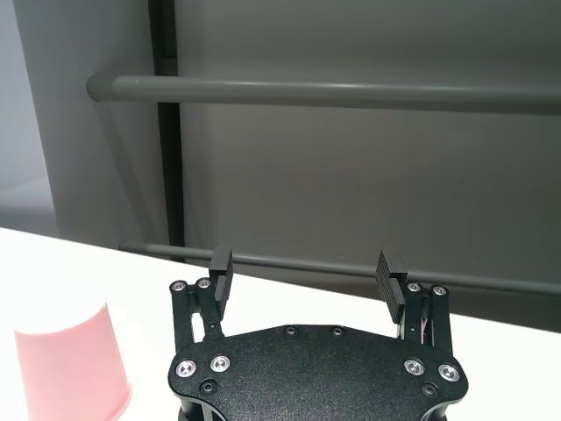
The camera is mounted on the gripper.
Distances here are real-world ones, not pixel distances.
**Question:** How far are the spot at (446, 241) and the spot at (47, 264) from each other?
**Answer:** ~32.3 inches

**Question:** closest to cam between the spot at (344, 307) and the spot at (457, 39)?
**Answer:** The spot at (344, 307)

**Question:** how far away is the spot at (346, 350) from the camera in this shot
**Answer:** ~4.6 inches

**Question:** Tell me the distance from the camera to the spot at (47, 264).
**Answer:** ~17.8 inches

**Question:** what depth is the spot at (26, 86) at
**Answer:** ~20.9 inches

